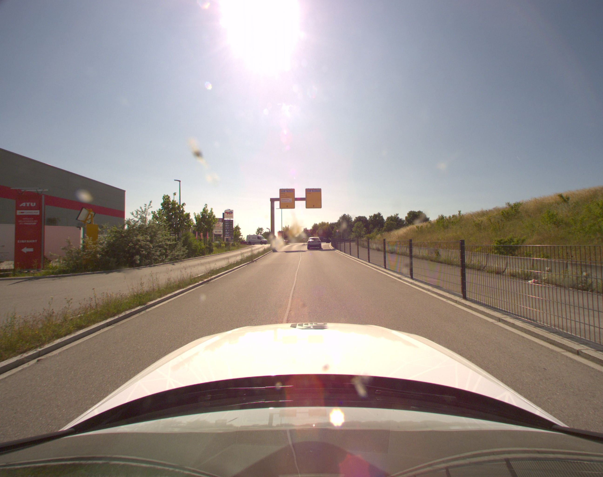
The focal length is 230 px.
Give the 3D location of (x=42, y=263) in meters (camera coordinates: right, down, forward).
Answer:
(-12.36, 1.20, 10.59)

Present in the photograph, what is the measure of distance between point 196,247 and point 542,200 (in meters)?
29.4

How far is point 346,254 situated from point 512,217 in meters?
12.7

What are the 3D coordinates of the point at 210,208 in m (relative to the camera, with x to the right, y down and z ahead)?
(-10.97, -3.26, 26.11)

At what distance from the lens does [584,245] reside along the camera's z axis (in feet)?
33.3

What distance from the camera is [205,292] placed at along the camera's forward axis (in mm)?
6720

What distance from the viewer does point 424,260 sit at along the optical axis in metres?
14.2

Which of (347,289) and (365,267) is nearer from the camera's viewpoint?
(347,289)

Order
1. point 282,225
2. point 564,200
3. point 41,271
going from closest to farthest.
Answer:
point 41,271 → point 564,200 → point 282,225

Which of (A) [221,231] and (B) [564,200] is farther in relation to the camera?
(A) [221,231]

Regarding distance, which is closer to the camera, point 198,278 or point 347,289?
point 347,289

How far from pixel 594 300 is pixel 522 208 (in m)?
19.2

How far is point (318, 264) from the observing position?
1275cm

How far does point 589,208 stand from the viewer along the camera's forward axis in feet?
41.8

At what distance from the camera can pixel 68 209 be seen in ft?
81.3

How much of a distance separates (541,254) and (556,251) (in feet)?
5.03

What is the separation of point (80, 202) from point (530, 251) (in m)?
41.1

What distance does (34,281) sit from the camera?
871cm

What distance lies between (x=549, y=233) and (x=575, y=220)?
2.35m

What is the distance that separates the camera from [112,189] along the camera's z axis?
31.1m

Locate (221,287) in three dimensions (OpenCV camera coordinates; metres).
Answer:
(-2.77, 1.64, 7.45)

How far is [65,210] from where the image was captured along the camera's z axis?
80.4 feet

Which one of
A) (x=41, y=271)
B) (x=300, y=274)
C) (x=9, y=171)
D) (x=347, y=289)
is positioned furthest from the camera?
(x=9, y=171)
